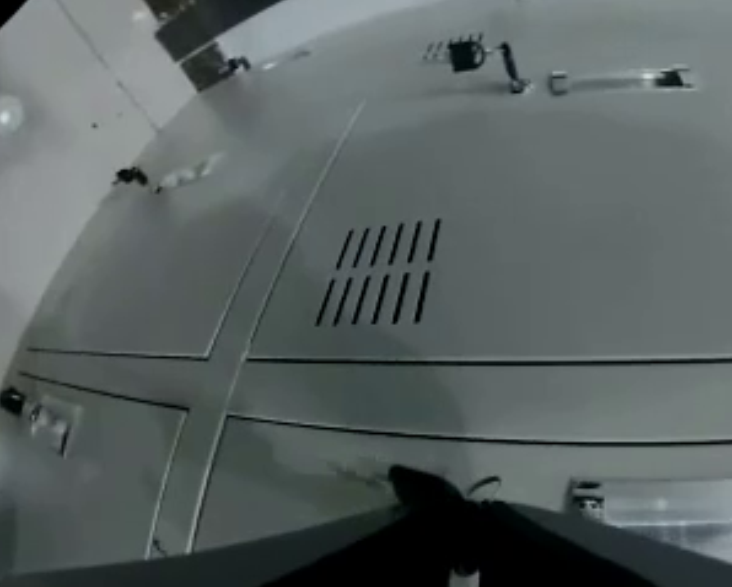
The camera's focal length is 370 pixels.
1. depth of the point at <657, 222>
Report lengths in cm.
approximately 14 cm
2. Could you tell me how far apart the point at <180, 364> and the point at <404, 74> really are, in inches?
approximately 12 in
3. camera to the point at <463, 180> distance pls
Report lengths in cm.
approximately 21 cm
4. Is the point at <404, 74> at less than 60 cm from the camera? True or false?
true
